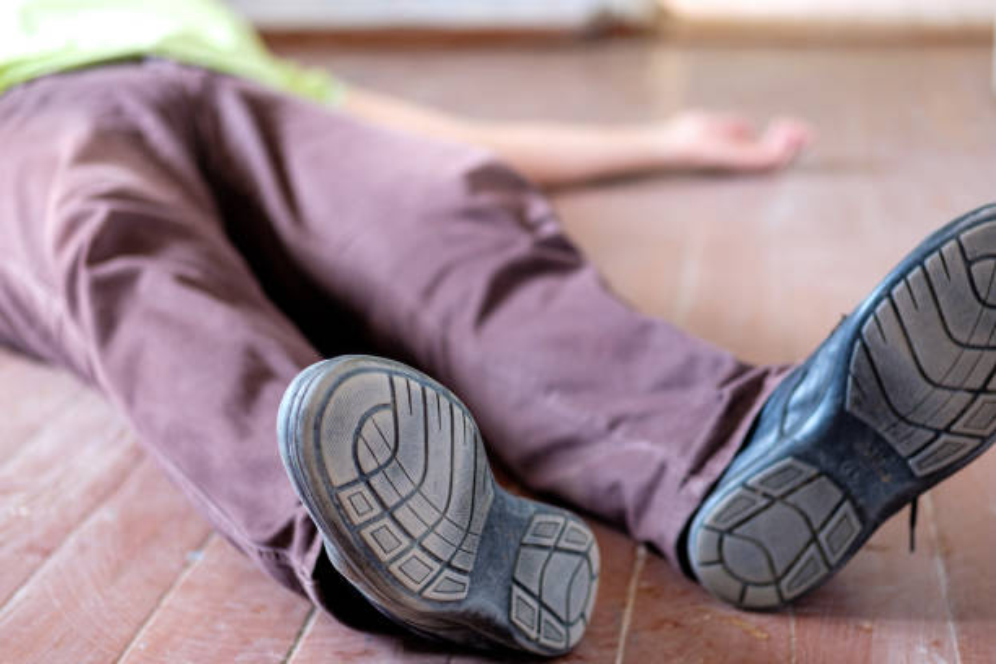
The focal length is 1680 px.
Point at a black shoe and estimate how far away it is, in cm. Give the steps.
Pixel: (432, 513)
Endpoints: (292, 386), (575, 643)
Span in pixels = sqrt((575 - 292)^2 + (643 - 386)^2) = 382 px
Actual span ≈ 26.0 cm
Depth = focal length * actual span / span in pixels = 1680 * 26.0 / 382 = 114.3 cm
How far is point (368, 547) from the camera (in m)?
1.115
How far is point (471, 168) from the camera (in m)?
1.550
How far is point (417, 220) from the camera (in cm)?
148.2
